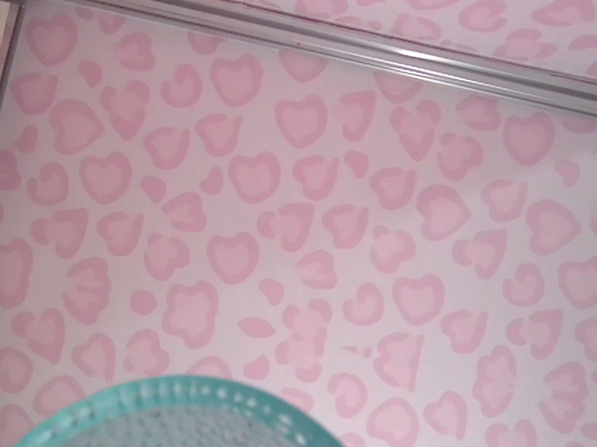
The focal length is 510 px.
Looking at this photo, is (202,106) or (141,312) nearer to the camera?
(141,312)

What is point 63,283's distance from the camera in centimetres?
65.4

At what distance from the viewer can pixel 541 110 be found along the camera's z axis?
0.826 metres

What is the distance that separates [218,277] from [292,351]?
14.2cm

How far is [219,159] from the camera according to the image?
28.49 inches

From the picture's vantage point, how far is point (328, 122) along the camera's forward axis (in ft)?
2.499

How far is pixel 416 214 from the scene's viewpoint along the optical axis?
2.532ft

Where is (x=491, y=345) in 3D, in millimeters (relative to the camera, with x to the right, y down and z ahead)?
(261, 166, 771)

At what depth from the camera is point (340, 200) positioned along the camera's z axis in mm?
752

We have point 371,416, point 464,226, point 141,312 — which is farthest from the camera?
point 464,226

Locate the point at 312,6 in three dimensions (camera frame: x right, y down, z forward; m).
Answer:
(0.008, -0.255, 0.716)

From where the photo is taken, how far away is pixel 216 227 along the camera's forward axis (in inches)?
27.96

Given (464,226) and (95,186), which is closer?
(95,186)

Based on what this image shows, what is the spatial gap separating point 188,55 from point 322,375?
18.04 inches

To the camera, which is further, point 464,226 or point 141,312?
point 464,226

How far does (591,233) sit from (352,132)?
36.1 cm

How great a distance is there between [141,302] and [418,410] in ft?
1.356

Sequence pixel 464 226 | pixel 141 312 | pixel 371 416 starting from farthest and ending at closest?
pixel 464 226, pixel 371 416, pixel 141 312

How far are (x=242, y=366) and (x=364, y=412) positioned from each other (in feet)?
0.595

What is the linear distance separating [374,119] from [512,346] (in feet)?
1.165

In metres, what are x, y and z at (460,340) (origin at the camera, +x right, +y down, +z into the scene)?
(0.218, 0.160, 0.762)

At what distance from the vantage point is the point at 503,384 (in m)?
0.767

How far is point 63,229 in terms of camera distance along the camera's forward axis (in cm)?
66.4
